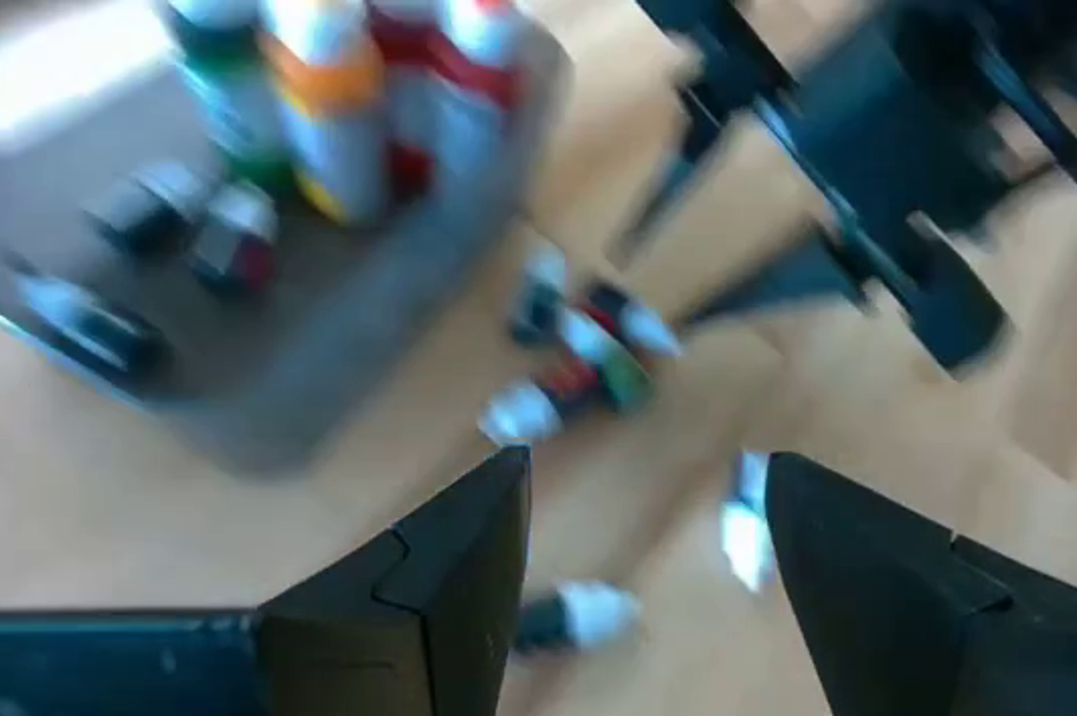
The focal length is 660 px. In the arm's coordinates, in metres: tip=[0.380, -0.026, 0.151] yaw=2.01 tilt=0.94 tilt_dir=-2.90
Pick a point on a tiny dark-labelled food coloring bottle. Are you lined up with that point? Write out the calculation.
Tiny dark-labelled food coloring bottle: pixel (577, 617)
Where the gripper would land if it went straight down: (527, 637)
Gap right in the image ≈ 0.016 m
Gap up in the image ≈ 0.006 m
Image right, in the arm's axes = (cos(yaw), sin(yaw)) = (cos(2.01), sin(2.01)) = (-0.425, 0.905)
Image up, in the arm's axes = (-sin(yaw), cos(yaw)) = (-0.905, -0.425)
Move = gap right * image right + gap up * image up = 0.016 * (-0.425, 0.905) + 0.006 * (-0.905, -0.425) = (-0.012, 0.012) m
Target = tip + move = (0.380, -0.026) + (-0.012, 0.012) = (0.368, -0.014) m
Length of the move = sqrt((-0.012)^2 + 0.012^2) = 0.017 m
Lined up (within 0.02 m)? 0.017 < 0.02, so yes
